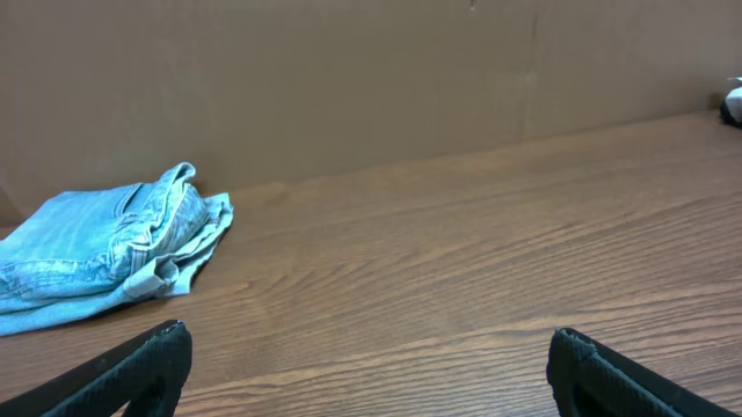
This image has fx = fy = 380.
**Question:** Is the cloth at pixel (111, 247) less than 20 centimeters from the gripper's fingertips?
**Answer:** No.

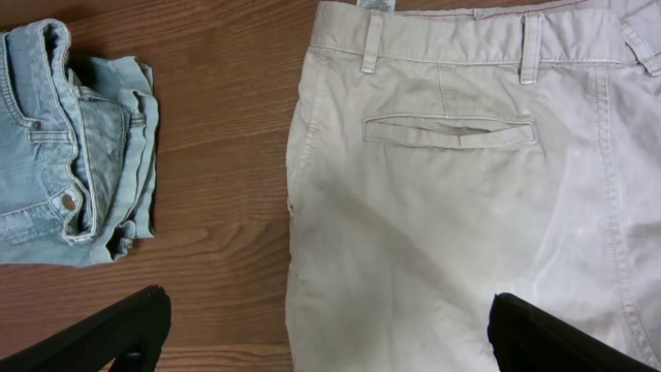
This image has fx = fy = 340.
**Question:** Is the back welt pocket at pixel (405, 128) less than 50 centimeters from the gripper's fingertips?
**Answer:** Yes.

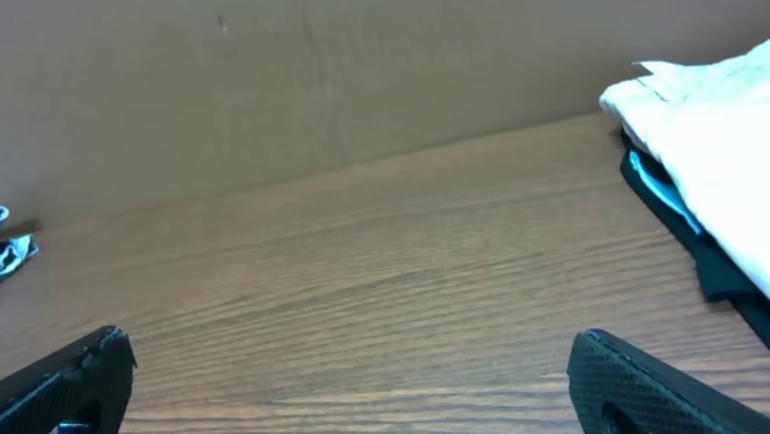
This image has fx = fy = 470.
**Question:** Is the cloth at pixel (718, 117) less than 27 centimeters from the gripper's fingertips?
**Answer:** No.

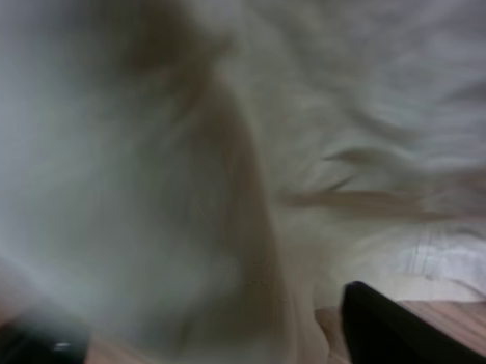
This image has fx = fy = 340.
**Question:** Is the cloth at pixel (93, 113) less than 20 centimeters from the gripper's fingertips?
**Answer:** No.

